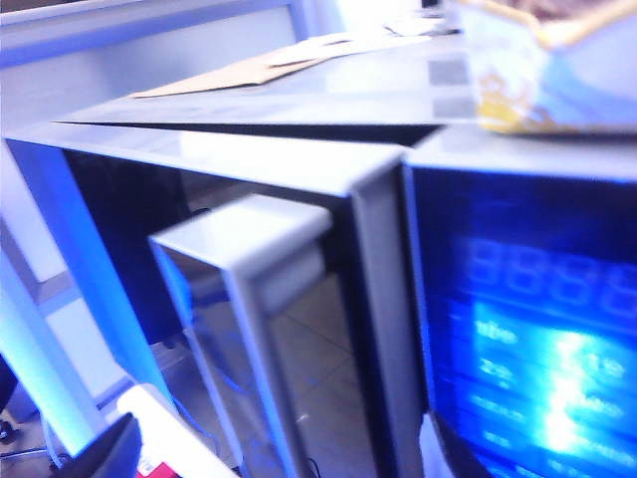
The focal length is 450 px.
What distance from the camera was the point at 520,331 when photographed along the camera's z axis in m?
0.121

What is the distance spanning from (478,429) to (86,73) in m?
0.580

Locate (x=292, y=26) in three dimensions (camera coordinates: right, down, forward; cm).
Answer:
(-5.5, -36.5, 78.6)

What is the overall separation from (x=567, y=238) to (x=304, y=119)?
11.6cm

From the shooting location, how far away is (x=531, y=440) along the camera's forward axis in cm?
13.7

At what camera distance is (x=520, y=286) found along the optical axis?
4.53 inches

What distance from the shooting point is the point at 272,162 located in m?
0.144

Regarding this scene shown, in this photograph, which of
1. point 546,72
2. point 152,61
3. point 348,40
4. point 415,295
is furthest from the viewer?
point 152,61

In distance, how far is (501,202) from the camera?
10.8cm

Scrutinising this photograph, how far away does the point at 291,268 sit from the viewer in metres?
0.121

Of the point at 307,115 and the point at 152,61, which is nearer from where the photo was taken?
the point at 307,115

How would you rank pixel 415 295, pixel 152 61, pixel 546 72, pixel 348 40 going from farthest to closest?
pixel 152 61
pixel 348 40
pixel 415 295
pixel 546 72

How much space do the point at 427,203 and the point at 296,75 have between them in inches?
8.63

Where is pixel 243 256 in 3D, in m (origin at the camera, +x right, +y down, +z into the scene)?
(-0.020, 0.005, 0.109)

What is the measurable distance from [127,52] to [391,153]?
566 mm

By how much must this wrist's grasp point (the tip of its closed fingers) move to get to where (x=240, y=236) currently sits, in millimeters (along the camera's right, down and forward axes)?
(-13, -37, 22)

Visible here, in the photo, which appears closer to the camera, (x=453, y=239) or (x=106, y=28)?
(x=453, y=239)

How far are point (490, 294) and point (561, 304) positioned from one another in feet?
0.059

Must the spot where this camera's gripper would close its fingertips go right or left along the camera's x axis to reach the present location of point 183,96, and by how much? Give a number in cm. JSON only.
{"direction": "left", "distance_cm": 9.3}

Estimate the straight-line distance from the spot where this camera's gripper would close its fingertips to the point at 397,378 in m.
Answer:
0.066

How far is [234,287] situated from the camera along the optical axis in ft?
0.361

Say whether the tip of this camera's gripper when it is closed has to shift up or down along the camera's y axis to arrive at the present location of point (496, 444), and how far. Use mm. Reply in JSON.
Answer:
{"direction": "down", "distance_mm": 30}

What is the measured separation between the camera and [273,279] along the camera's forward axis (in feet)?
0.384

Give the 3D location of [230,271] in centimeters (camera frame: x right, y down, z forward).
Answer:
(-2.2, 0.8, 10.8)

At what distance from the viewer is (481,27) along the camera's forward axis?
0.104m

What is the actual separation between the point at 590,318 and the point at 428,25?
33.0 cm
